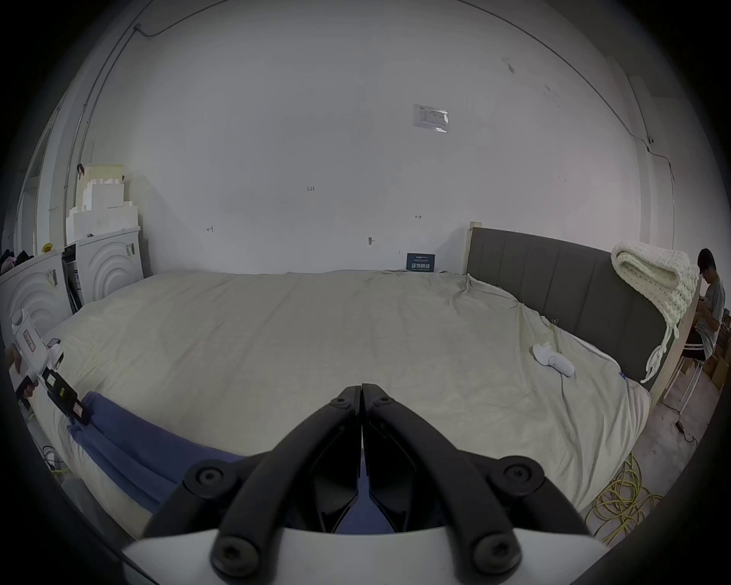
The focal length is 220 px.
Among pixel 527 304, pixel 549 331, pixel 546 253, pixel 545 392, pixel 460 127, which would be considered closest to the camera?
pixel 545 392

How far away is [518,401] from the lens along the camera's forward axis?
0.312m

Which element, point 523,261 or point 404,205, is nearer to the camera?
point 523,261

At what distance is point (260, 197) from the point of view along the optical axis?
3.413ft

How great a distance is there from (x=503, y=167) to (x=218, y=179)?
5.870ft

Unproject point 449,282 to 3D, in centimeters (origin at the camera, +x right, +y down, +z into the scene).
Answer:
(40.8, -5.2, 100.0)

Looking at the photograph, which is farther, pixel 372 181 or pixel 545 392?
pixel 372 181

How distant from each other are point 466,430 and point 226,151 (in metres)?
1.562

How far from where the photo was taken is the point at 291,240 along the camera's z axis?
1.139 meters

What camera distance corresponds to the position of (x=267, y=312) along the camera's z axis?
62.4cm

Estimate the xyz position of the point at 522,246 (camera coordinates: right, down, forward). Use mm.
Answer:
(632, -186, 713)

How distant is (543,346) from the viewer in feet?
1.351

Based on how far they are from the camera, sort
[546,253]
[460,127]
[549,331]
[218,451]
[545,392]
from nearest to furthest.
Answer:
[218,451]
[545,392]
[549,331]
[546,253]
[460,127]

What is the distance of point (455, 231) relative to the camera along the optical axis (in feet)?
3.975

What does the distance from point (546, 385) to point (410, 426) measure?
1.601 feet

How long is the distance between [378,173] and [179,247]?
1337 millimetres

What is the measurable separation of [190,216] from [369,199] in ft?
3.683

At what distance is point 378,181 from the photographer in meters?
1.085

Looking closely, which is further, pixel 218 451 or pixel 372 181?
pixel 372 181

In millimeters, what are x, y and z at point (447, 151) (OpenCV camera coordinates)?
(487, -840, 1047)

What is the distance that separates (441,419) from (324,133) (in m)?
1.313

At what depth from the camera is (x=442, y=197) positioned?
3.740 feet

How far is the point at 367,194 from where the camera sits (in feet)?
3.619
